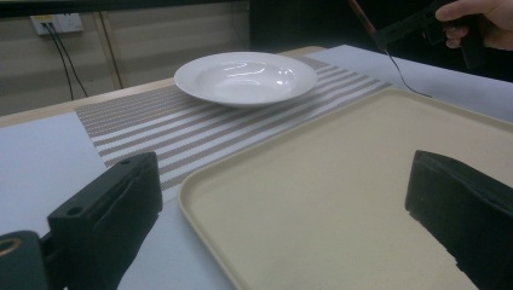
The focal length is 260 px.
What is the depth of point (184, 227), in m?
0.208
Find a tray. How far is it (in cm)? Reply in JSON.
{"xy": [301, 221], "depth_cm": 21.1}
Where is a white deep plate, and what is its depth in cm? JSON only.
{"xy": [241, 80], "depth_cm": 44.5}
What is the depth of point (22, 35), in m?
1.063
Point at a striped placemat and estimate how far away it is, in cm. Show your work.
Position in the image: (195, 129)
Endpoints: (103, 158), (347, 102)
Size in the image = √((347 − 103)² + (158 − 102)²) = 250 px
Physical size ≈ 33.2 cm
Distance = focal length × physical size ÷ size in the image = 260 × 33.2 ÷ 250 = 34.5 cm
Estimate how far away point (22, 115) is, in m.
0.392
